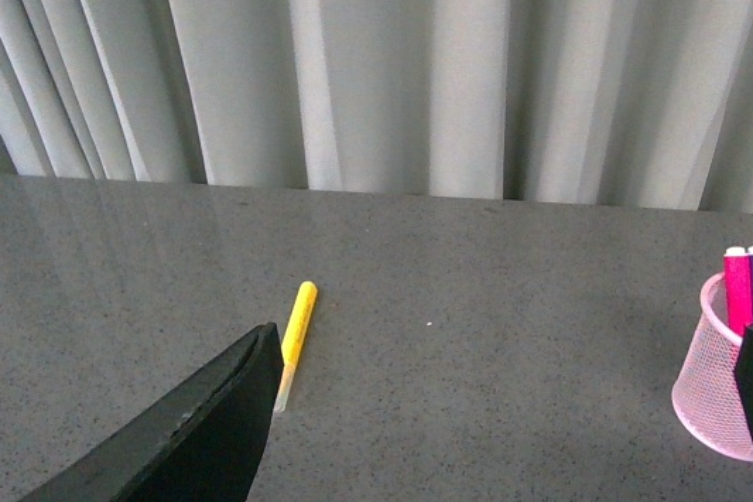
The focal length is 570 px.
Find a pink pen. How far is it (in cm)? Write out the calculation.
Pixel: (739, 301)
Endpoints: (735, 246), (741, 334)
Apparent size = √((741 - 735)² + (334 - 246)²) = 88 px
True size ≈ 5.4 cm
Depth = focal length × true size / apparent size = 570 × 5.4 / 88 = 35.0 cm
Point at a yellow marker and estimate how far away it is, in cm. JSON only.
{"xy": [293, 340], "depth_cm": 44.0}
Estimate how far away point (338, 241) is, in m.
0.582
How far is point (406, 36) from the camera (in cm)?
59.5
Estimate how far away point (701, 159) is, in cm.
63.3
